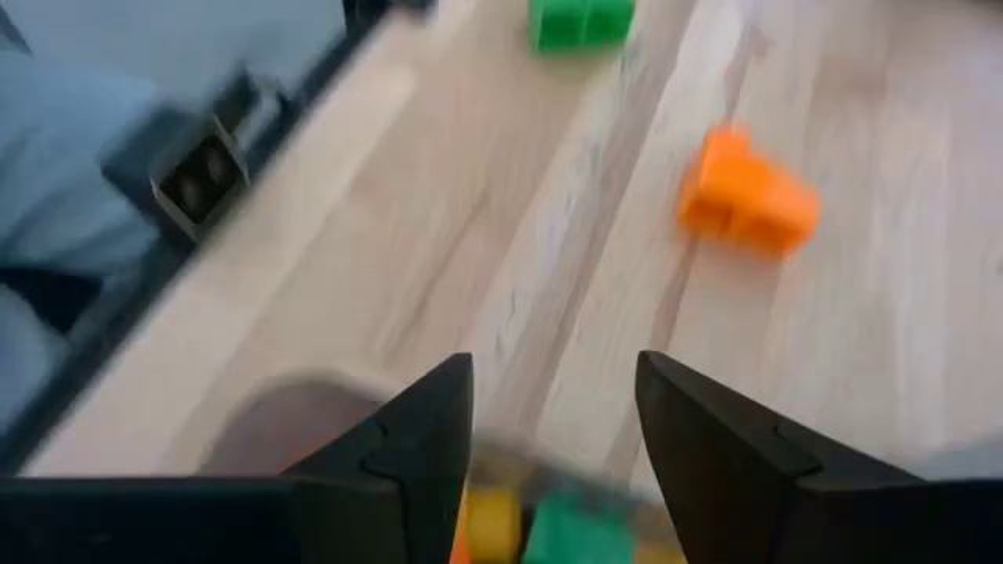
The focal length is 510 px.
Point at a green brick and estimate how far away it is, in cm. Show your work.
Location: (572, 24)
Opposite edges: (530, 25), (629, 25)
Size in pixels = 629 − 530 = 99 px
True size ≈ 6.5 cm
Distance = focal length × true size ÷ size in pixels = 510 × 6.5 ÷ 99 = 33.5 cm
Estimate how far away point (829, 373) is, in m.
0.26
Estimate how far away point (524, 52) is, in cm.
33.0
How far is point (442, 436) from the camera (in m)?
0.08
